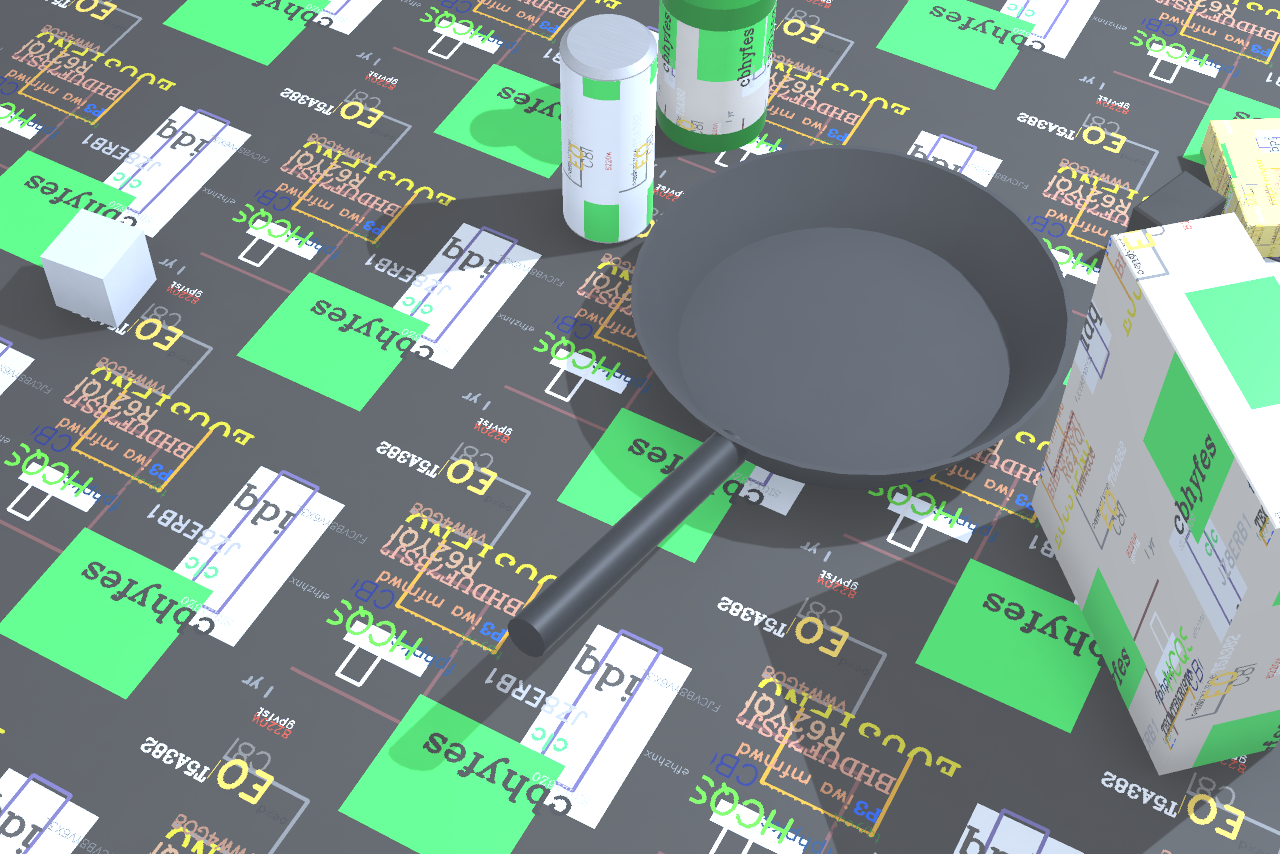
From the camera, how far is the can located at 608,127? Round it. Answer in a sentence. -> In camera coordinates, the can located at 608,127 has a depth of 1.07 meters.
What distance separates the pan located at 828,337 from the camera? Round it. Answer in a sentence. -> The range from the camera to the pan located at 828,337 is 1.10 meters.
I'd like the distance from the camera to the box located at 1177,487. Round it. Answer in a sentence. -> From where the picture was taken, the box located at 1177,487 is about 0.85 meters away.
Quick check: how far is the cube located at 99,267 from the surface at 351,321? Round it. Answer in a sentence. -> From the cube located at 99,267 to the surface at 351,321 it is 0.14 meters.
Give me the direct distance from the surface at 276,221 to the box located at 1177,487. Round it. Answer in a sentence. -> Measured in 3D, the distance from the surface at 276,221 to the box located at 1177,487 is 0.56 meters.
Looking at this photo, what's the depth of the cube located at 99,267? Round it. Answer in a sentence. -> The cube located at 99,267 lies at roughly 1.07 meters from the camera.
